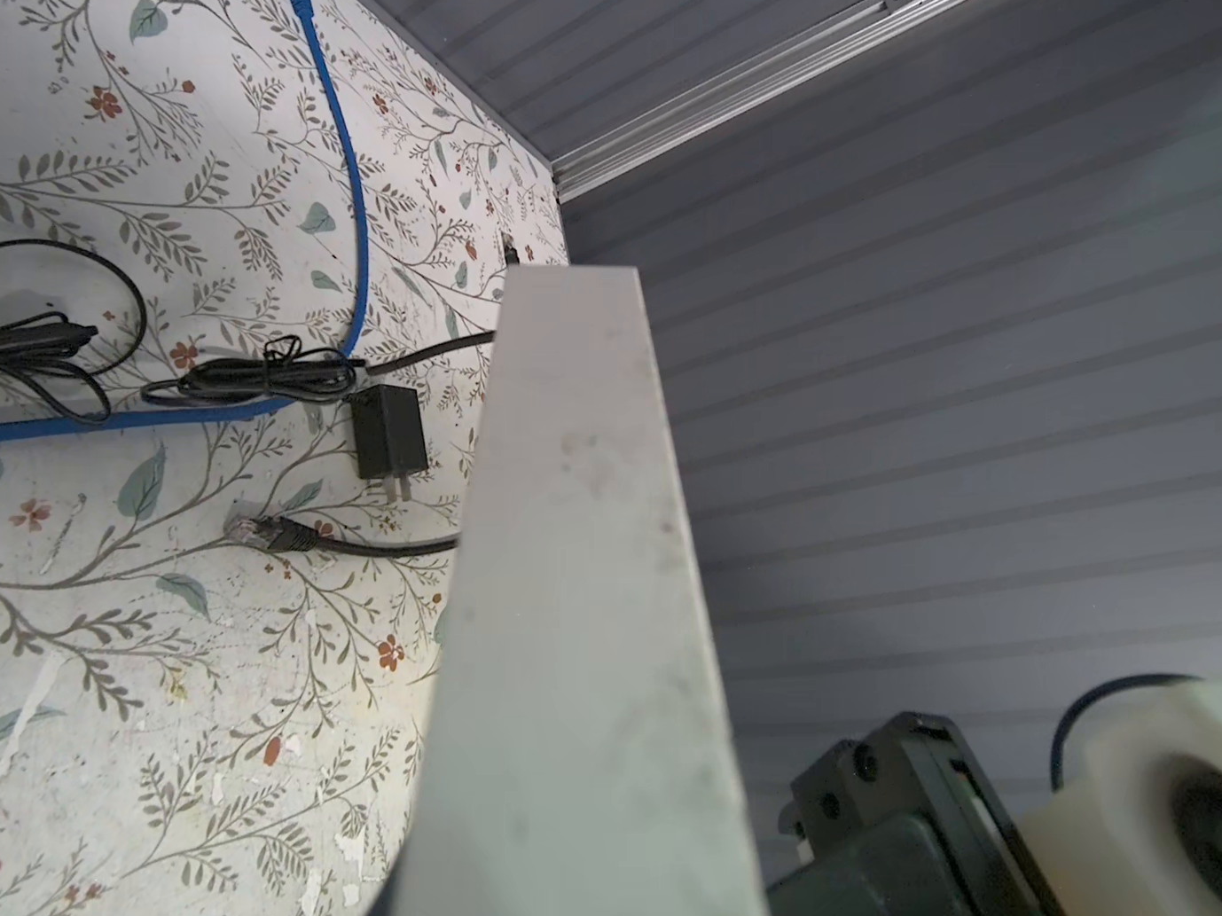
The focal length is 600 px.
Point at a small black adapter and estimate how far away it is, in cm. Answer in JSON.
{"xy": [386, 405], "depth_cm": 35.0}
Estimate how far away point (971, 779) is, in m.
0.14
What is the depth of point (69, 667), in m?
0.21
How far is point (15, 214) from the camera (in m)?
0.23
